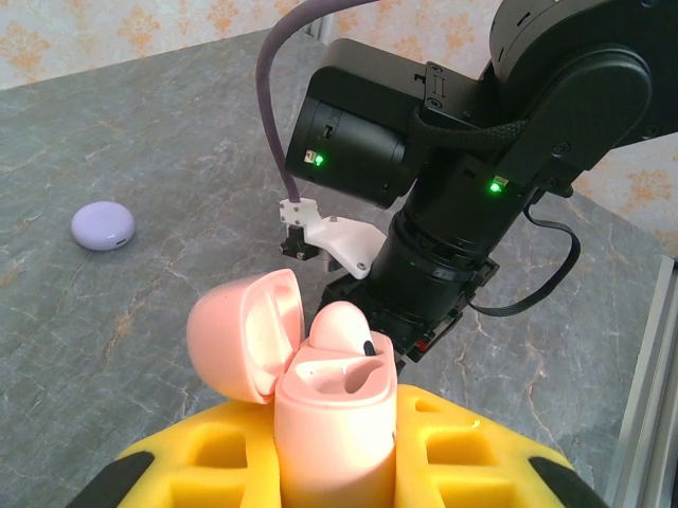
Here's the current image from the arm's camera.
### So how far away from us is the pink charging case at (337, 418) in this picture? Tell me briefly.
About 0.060 metres.

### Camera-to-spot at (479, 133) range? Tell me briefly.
0.171 metres.

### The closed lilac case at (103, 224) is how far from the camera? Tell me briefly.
Roughly 0.353 metres from the viewpoint.

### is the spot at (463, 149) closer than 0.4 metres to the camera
Yep.

